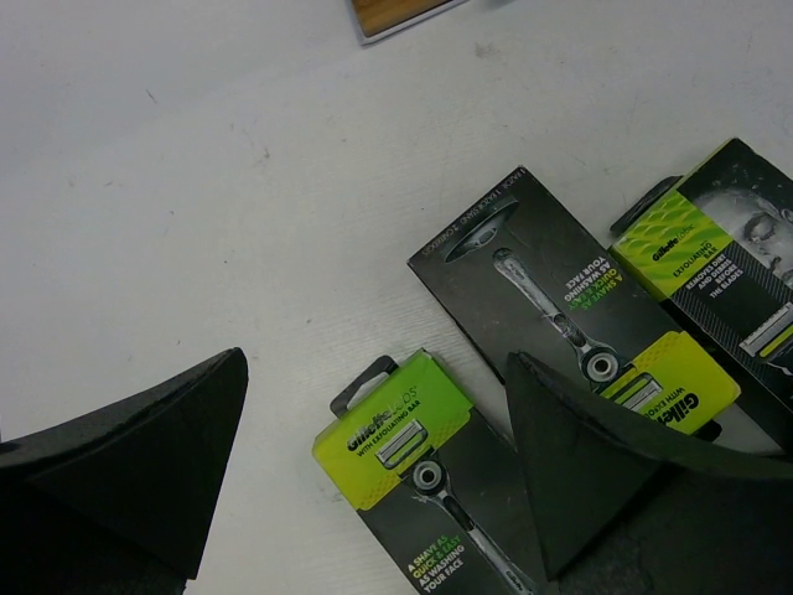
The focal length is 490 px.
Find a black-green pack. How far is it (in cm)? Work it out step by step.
Location: (414, 458)
Opposite edges: (376, 537), (503, 440)
Size in the image = sqrt((503 - 376)^2 + (537 - 440)^2) = 160 px
Physical size ≈ 9.6 cm
Depth = focal length * physical size / size in the image = 490 * 9.6 / 160 = 29.4 cm
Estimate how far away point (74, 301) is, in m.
0.421
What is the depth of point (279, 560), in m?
0.354
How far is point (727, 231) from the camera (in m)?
0.276
